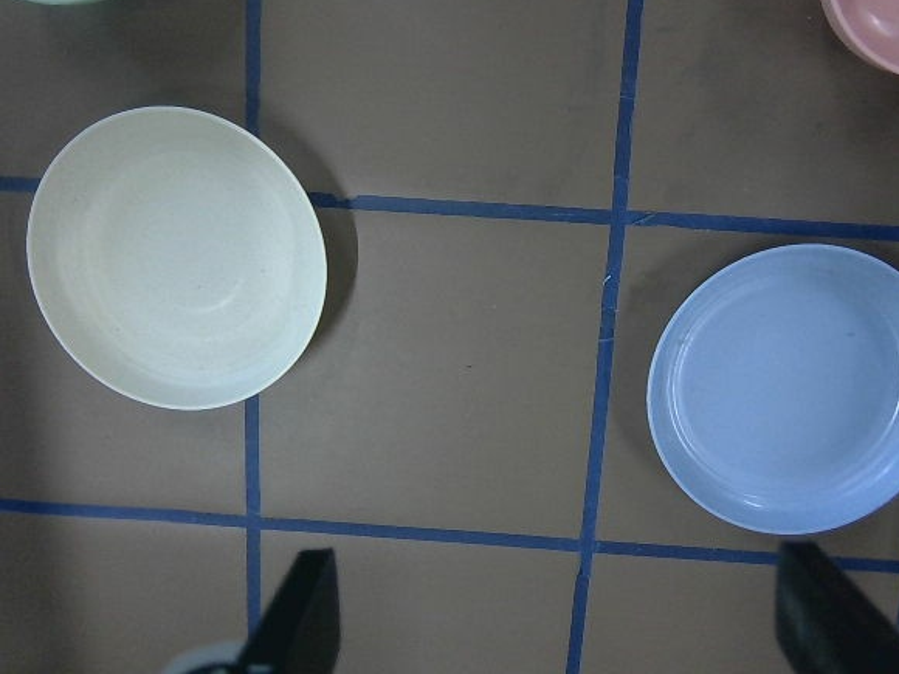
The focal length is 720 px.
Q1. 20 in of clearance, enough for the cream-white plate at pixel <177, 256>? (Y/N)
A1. Y.

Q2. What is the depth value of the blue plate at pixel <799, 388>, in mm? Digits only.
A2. 500

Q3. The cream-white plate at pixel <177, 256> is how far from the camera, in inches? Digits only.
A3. 19.4

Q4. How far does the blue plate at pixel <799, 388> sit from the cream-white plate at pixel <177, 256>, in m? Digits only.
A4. 0.438

